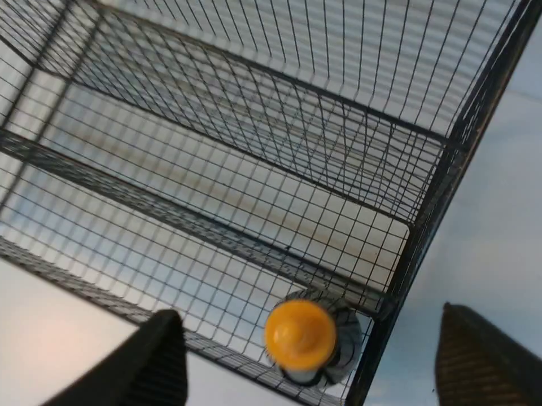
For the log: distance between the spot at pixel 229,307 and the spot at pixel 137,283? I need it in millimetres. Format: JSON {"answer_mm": 85}
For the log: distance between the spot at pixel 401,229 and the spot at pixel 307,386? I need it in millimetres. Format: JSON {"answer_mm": 177}
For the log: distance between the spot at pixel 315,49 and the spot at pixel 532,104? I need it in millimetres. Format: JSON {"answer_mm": 195}
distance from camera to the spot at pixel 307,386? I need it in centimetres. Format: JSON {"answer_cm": 30.1}
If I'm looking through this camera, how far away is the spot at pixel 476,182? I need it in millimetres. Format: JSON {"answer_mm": 428}
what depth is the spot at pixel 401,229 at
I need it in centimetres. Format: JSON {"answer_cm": 42.8}
